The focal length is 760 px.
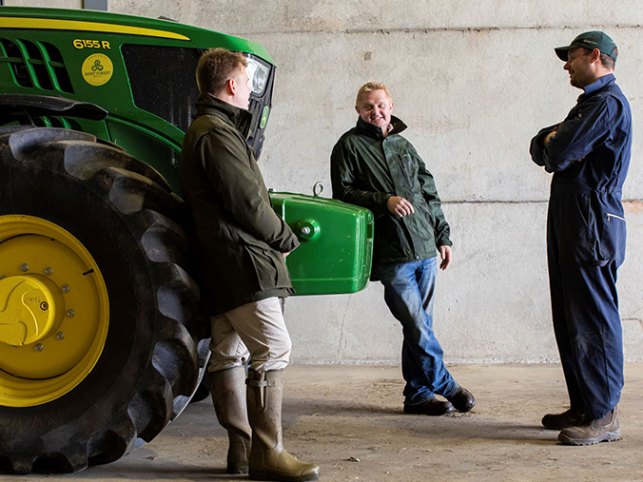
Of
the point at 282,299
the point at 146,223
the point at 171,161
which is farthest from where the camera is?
the point at 282,299

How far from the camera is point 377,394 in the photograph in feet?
14.9

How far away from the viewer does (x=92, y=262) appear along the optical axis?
2882mm

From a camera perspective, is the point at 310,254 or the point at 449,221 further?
the point at 449,221

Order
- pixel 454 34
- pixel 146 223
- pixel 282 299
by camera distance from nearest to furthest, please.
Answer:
pixel 146 223 → pixel 282 299 → pixel 454 34

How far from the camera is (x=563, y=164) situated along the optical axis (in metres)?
3.32

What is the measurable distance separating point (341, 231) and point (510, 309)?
8.47 ft

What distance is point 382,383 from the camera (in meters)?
4.85

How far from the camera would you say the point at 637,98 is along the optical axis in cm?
533

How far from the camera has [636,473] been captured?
112 inches

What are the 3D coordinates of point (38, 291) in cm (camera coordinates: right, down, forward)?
(-106, 19, 287)

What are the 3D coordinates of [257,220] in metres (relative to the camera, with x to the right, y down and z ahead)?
(-0.22, -0.07, 2.67)

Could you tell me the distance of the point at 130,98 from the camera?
3275 millimetres

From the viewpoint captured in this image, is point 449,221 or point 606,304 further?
point 449,221

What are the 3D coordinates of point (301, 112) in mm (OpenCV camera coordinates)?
(-149, -940, 5565)

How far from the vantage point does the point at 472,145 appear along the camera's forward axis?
5.43 metres

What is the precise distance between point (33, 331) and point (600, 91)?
2589 mm

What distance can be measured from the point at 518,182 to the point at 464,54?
0.99m

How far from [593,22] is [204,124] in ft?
12.1

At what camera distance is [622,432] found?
3.54 meters

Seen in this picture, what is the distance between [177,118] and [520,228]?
2973 millimetres

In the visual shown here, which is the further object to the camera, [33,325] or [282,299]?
[282,299]

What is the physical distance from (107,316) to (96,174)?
21.0 inches
